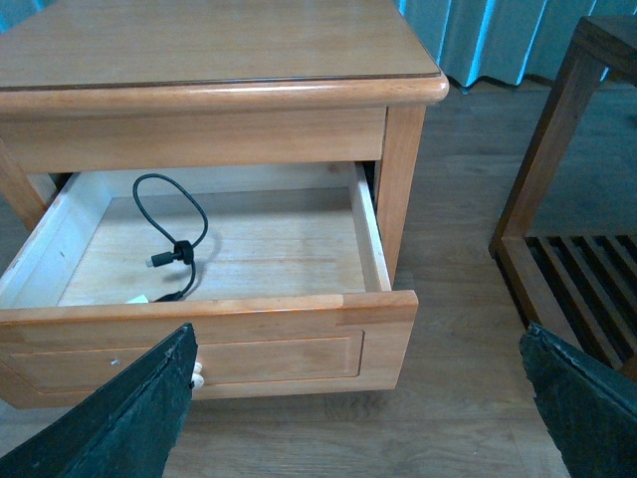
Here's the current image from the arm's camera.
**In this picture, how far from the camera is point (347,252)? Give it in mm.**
467mm

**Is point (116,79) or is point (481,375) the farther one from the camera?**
point (481,375)

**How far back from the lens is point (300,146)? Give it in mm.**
396mm

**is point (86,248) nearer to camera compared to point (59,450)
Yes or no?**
no

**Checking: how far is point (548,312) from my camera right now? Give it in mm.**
675mm

